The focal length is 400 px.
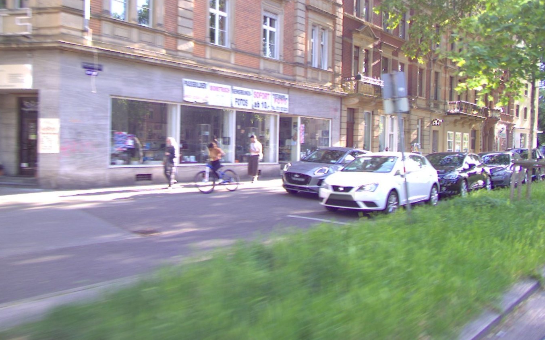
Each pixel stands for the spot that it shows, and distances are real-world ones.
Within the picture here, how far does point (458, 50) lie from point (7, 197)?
12.3 m

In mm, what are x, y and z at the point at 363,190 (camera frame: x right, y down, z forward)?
(1936, 428, 8960)

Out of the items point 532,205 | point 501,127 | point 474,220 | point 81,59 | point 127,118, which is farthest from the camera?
point 501,127

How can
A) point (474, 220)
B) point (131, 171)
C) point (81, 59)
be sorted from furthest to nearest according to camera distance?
point (131, 171) > point (81, 59) > point (474, 220)

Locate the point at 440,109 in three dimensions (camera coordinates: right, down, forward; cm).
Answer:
(1287, -457, 3246)

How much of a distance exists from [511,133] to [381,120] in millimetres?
28768

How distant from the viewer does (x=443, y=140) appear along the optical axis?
3361cm

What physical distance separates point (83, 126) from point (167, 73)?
141 inches

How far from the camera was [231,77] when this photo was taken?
1611 centimetres

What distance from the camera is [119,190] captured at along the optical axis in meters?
11.6

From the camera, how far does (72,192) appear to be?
35.8 feet

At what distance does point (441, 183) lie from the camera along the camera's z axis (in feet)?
37.1

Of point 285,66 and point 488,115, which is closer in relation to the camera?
point 285,66

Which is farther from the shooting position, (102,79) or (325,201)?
(102,79)

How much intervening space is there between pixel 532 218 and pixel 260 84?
12300 millimetres

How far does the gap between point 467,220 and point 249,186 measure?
8.17 m

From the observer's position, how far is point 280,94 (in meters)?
18.4

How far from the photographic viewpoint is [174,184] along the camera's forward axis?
1374 cm

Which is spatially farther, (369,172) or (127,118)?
(127,118)

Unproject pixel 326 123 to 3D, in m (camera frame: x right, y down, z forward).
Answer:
(2.88, -2.43, 22.10)

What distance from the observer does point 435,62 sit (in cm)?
3182

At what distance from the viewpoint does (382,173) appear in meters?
9.29

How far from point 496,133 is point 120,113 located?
39332 mm
